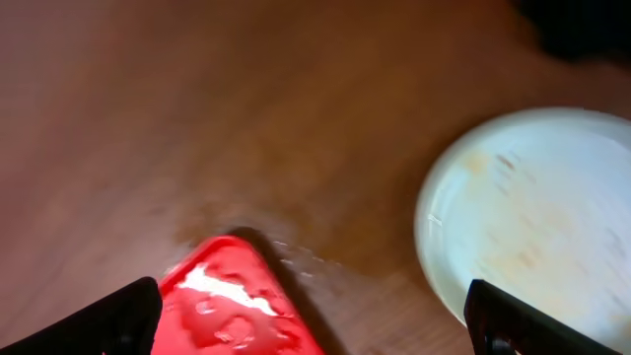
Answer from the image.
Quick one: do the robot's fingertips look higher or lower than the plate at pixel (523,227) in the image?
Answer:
Lower
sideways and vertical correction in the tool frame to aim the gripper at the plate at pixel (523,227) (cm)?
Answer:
Right: 17.1 cm, then down: 7.4 cm
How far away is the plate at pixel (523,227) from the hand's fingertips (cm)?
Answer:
Roughly 23.7 cm
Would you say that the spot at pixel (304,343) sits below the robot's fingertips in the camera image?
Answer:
Yes
